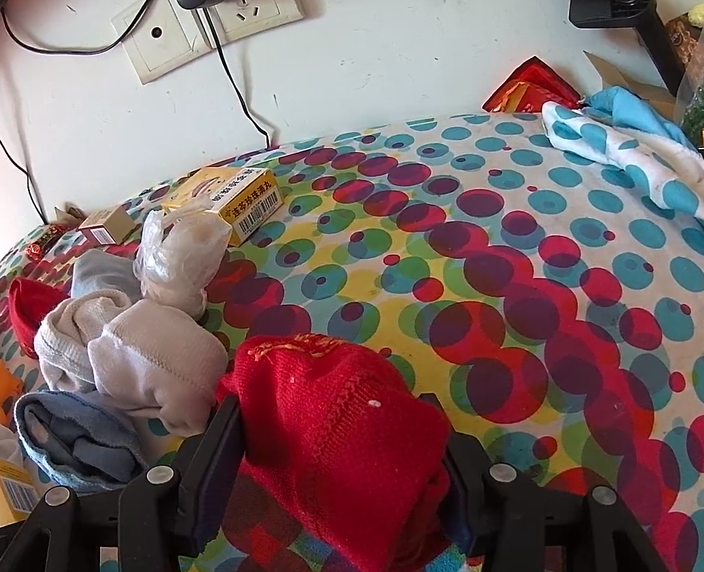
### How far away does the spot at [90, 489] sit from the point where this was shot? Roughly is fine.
0.10 metres

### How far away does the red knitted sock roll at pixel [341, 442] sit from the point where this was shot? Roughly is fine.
0.08 metres

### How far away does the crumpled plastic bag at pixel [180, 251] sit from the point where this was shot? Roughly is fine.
0.16 metres

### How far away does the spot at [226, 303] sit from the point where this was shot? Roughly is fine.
0.20 metres

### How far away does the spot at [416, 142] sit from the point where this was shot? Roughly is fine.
0.27 metres

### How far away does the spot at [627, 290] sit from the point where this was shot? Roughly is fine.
0.14 metres

